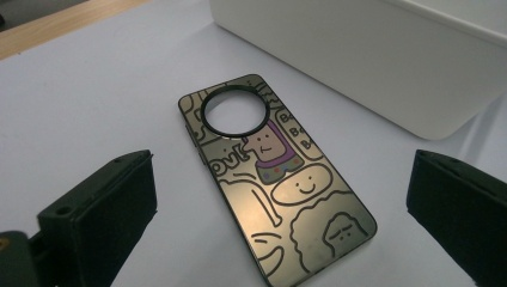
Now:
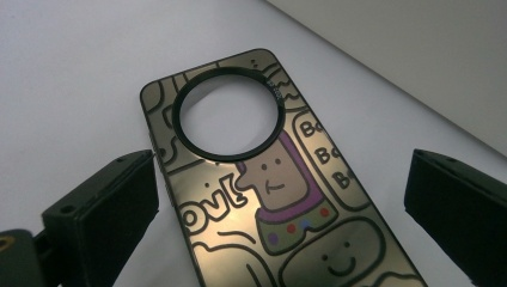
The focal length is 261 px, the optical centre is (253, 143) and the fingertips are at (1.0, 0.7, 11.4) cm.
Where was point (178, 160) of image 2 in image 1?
[206, 138]
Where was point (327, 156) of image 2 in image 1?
[296, 132]
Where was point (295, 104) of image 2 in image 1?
[276, 105]
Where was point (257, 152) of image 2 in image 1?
[254, 131]
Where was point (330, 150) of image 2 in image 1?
[298, 128]
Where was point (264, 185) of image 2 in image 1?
[259, 148]
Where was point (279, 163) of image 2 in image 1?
[267, 136]
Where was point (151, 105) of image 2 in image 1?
[186, 109]
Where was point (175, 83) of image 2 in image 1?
[200, 95]
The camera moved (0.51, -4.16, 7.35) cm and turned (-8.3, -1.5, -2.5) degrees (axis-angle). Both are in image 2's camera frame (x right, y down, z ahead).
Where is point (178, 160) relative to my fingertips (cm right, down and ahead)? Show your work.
Match in image 1: (206, 138)
Lens distortion: small
Corrected for the turn = (206, 138) rotated by (8.3, 1.5, 2.5) degrees = (214, 98)
Shift in y = 98 - 160 = -62 px
Pixels from centre = 98 - 143 = -45 px
Depth = (focal length · move down - pixels from centre · move ahead) / shift = (261 · (-4.16) - (-45) · 7.35) / (-62) = (-1085.76 - (-330.75)) / (-62) = -755.01 / (-62) = 12.2 cm
Right of the camera = (x - centre x) · depth / focal length = (178 - 253) · 12.2 / 261 = -3.5 cm
Down from the camera = (y - centre y) · depth / focal length = (160 - 143) · 12.2 / 261 = 0.8 cm
Offset = (right, down, depth) - fingertips = (-3.5, 0.8, 12.2) - (1.0, 0.7, 11.4) = (-4.5, 0.1, 0.8) cm
Between the fingers? maybe
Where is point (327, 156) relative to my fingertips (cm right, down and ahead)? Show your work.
Match in image 1: (296, 132)
Lens distortion: small
Corrected for the turn = (296, 132) rotated by (8.3, 1.5, 2.5) degrees = (305, 96)
Shift in y = 96 - 156 = -60 px
Pixels from centre = 96 - 143 = -47 px
Depth = (focal length · move down - pixels from centre · move ahead) / shift = (261 · (-4.16) - (-47) · 7.35) / (-60) = (-1085.76 - (-345.45)) / (-60) = -740.31 / (-60) = 12.3 cm
Right of the camera = (x - centre x) · depth / focal length = (327 - 253) · 12.3 / 261 = 3.5 cm
Down from the camera = (y - centre y) · depth / focal length = (156 - 143) · 12.3 / 261 = 0.6 cm
Offset = (right, down, depth) - fingertips = (3.5, 0.6, 12.3) - (1.0, 0.7, 11.4) = (2.5, -0.1, 0.9) cm
Between the fingers? maybe
